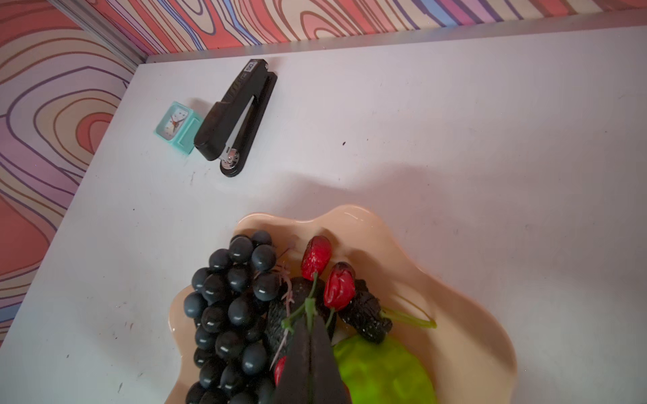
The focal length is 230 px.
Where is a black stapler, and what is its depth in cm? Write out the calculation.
Position in the image: (225, 135)
Opposite edges: (216, 158), (254, 59)
Span in pixels = sqrt((254 - 216)^2 + (158 - 59)^2) = 106 px
Actual span: about 13.8 cm
Depth = focal length * actual span / span in pixels = 230 * 13.8 / 106 = 29.9 cm
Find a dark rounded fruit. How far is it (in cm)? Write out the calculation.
Position in the image: (264, 256)
Opposite edges: (251, 258), (276, 258)
Span in pixels = 276 - 251 = 25 px
Actual span: about 1.8 cm
Depth = focal length * actual span / span in pixels = 230 * 1.8 / 25 = 16.6 cm
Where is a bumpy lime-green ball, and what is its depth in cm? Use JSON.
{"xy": [382, 373], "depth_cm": 12.6}
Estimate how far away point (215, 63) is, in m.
0.40
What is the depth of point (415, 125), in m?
0.23
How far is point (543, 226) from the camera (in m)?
0.17
